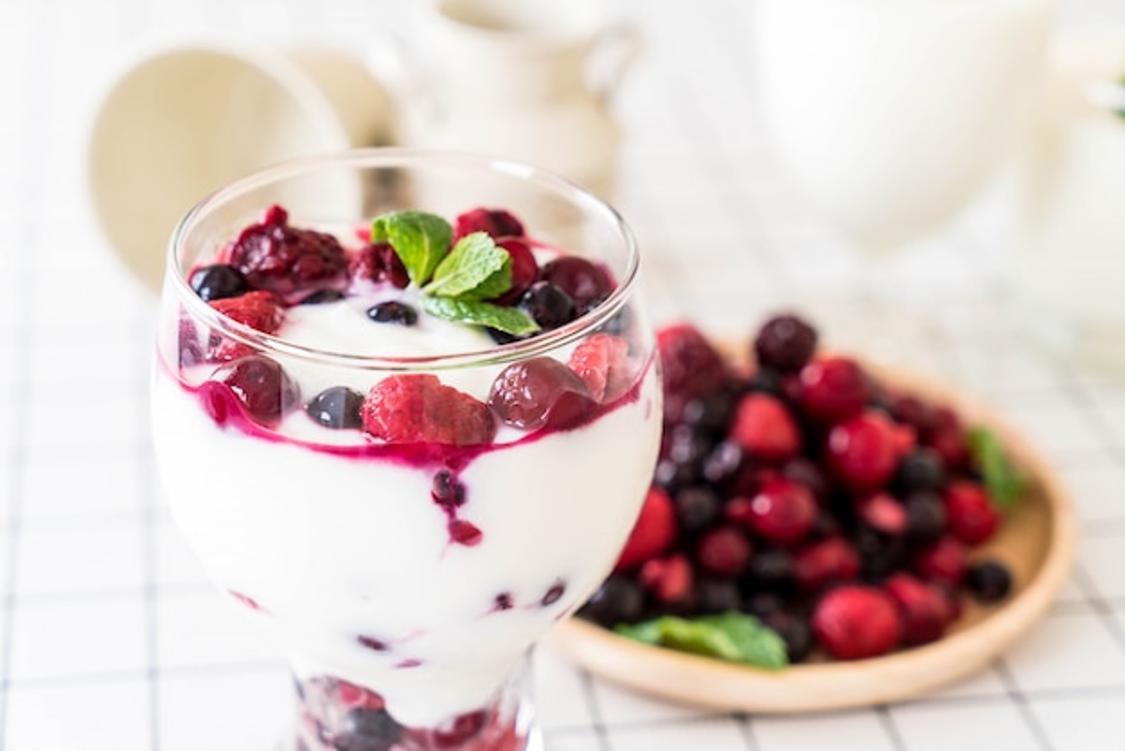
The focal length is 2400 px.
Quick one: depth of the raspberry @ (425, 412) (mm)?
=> 394 mm
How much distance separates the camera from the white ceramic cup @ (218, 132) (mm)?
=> 683 mm
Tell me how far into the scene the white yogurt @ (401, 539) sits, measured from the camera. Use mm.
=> 404 mm
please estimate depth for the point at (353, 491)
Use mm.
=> 401 mm
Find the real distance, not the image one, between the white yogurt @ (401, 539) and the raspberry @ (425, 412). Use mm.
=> 25 mm
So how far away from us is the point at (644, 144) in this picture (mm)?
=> 768 mm
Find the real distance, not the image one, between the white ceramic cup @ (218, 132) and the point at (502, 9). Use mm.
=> 88 mm
